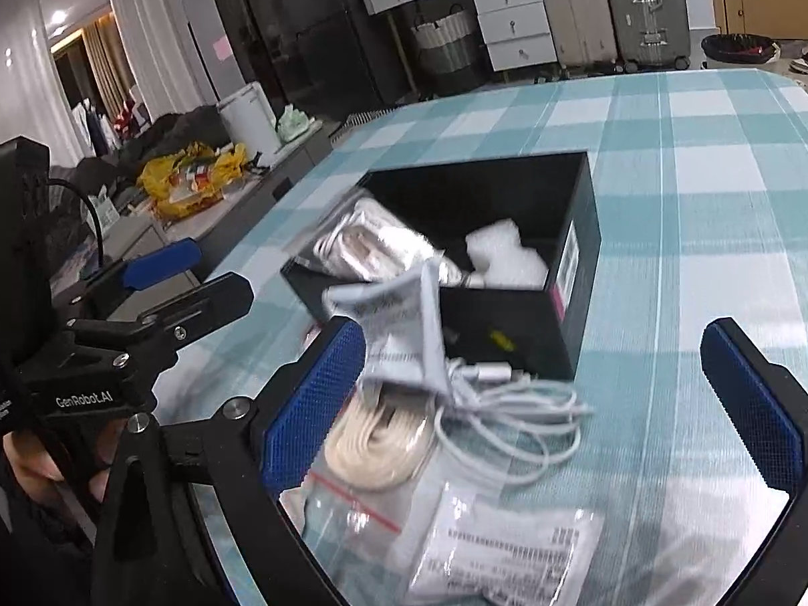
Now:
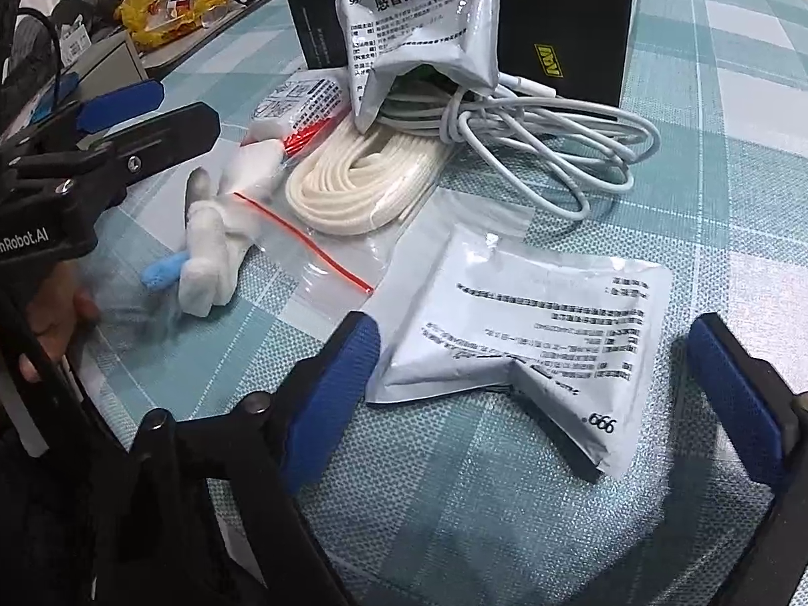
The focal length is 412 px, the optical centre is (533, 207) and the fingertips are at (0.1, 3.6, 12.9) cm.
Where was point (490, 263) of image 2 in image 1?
[471, 516]
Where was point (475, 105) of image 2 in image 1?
[445, 406]
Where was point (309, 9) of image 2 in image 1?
[304, 289]
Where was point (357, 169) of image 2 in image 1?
[374, 443]
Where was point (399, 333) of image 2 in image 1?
[412, 566]
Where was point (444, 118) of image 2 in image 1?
[427, 409]
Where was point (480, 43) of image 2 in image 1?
[435, 365]
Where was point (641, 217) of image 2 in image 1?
[593, 460]
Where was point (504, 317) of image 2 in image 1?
[481, 555]
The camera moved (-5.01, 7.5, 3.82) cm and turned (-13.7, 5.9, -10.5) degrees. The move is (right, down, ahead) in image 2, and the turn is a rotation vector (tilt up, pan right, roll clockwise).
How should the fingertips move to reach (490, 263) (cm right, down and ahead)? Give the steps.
Same point in image 1: (471, 516)
Lens distortion: too large to triangulate
Depth ≈ 13.0 cm
Right of the camera = (x - centre x) * depth / focal length = (490 - 533) * 13.0 / 412 = -1.4 cm
Down from the camera = (y - centre y) * depth / focal length = (263 - 207) * 13.0 / 412 = 1.8 cm
Offset = (right, down, depth) - fingertips = (-1.4, 1.8, 13.0) - (0.1, 3.6, 12.9) = (-1.5, -1.8, 0.1) cm
Between the fingers? maybe
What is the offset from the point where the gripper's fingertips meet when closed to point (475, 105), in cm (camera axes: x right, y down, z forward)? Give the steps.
Same point in image 1: (445, 406)
Lens distortion: too large to triangulate
Depth ≈ 14.4 cm
Right of the camera ≈ -2.1 cm
Down from the camera ≈ -3.7 cm
Offset = (right, down, depth) - fingertips = (-2.1, -3.7, 14.4) - (0.1, 3.6, 12.9) = (-2.2, -7.3, 1.5) cm
Between the fingers? no
